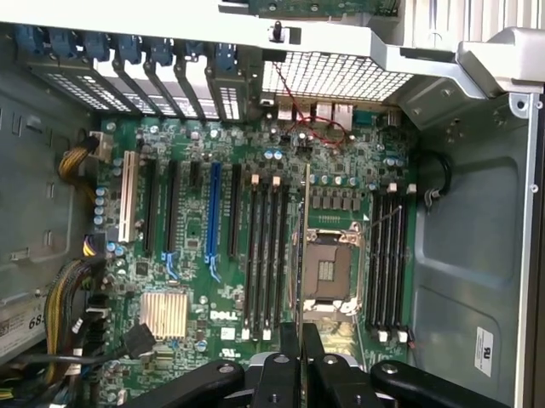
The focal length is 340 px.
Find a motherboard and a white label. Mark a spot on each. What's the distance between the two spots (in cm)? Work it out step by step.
Motherboard: at (203, 203), depth ~ 33.4 cm
White label: at (485, 337), depth ~ 23.7 cm
Gap across the image ~ 24.2 cm
Depth gap = 33.4 - 23.7 = 9.7 cm
Distance = sqrt(gap across the image**2 + depth gap**2) = sqrt(24.2**2 + 9.7**2) = 26.1 cm
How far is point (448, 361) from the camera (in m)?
0.280
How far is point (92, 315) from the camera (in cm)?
30.9
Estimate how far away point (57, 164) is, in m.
0.273
